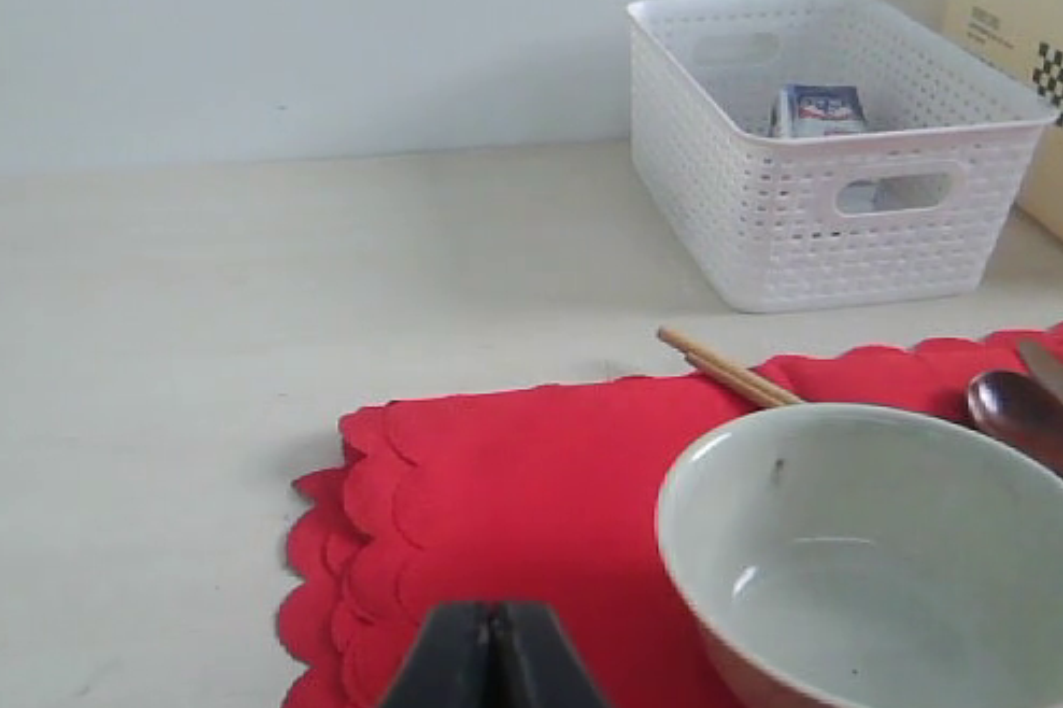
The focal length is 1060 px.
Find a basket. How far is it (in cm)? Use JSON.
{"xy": [756, 207], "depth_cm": 46.7}
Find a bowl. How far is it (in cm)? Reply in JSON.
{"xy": [909, 595], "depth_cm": 34.8}
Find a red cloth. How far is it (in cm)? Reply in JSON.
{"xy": [517, 493], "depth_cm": 39.0}
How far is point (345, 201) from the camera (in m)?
0.61
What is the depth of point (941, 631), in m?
0.34
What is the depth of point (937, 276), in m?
0.51
